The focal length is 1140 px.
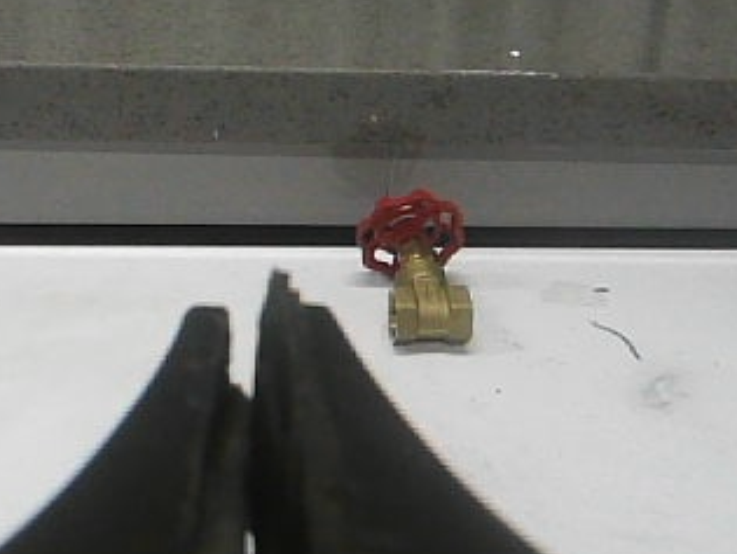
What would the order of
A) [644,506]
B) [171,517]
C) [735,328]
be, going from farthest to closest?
[735,328]
[644,506]
[171,517]

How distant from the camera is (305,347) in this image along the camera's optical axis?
0.347ft

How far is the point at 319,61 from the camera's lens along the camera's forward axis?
563mm

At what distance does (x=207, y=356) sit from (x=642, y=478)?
360mm

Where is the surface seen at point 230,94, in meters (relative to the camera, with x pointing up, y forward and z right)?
(0.089, 0.552, -0.067)

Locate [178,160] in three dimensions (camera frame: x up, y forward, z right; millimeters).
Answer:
(58, 566, -95)

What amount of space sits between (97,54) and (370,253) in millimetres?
166

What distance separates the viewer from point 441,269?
52.7 cm

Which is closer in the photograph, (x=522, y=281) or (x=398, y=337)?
(x=398, y=337)

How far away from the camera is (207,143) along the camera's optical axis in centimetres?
56.4

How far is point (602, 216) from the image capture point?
615 mm

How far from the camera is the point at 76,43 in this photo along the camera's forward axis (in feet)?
1.855

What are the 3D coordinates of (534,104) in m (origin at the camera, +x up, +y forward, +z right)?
(0.086, 0.573, 0.082)

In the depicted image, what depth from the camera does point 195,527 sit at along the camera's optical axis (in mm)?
78

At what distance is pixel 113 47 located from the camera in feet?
1.841

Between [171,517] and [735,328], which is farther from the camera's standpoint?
[735,328]

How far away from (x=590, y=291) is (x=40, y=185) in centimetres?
27.4

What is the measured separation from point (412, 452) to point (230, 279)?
1.538ft

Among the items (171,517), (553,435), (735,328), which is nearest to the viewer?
(171,517)

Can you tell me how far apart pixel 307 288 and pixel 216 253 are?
56 millimetres

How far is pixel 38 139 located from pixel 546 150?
0.837 ft

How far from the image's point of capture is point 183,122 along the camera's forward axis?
55.6cm
